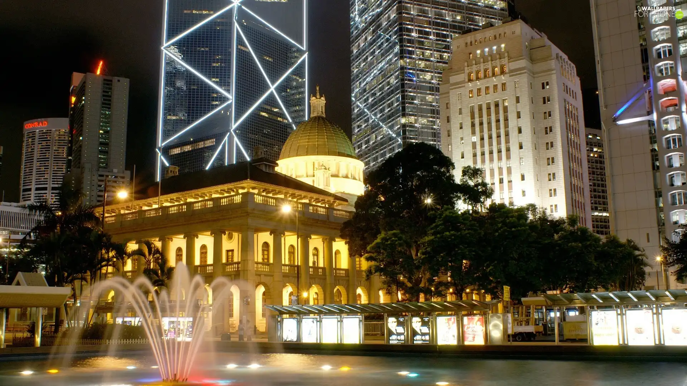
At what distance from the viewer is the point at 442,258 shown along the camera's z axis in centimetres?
4503

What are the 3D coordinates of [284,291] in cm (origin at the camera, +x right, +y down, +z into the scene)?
(-540, 898, 6334)

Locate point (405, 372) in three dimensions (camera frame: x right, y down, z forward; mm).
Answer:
(2066, 5996, 23141)

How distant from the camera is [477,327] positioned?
33188 mm

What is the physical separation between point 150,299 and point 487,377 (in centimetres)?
4290

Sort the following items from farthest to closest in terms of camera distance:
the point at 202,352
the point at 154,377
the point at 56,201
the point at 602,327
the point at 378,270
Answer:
the point at 56,201 → the point at 378,270 → the point at 202,352 → the point at 602,327 → the point at 154,377

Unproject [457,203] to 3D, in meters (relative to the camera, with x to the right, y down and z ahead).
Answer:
(8.87, 0.82, 54.31)

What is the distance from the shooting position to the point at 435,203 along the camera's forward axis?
50250 mm

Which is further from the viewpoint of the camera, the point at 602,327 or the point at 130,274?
the point at 130,274

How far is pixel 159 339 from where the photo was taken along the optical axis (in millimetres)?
42938

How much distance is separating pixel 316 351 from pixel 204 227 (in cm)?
2489

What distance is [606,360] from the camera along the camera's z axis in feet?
87.7

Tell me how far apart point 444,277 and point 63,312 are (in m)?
32.8

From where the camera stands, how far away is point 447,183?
50.1 metres

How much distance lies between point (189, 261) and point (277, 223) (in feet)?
26.2

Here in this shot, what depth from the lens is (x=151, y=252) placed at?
172 ft

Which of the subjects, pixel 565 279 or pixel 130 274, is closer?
pixel 565 279

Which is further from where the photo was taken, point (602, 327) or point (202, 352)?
point (202, 352)

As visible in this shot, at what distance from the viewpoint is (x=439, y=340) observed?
3416 centimetres

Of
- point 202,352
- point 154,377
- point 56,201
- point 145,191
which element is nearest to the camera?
point 154,377

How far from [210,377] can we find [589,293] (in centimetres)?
1884

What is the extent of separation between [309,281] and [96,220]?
18020mm

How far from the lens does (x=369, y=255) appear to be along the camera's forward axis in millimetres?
49750
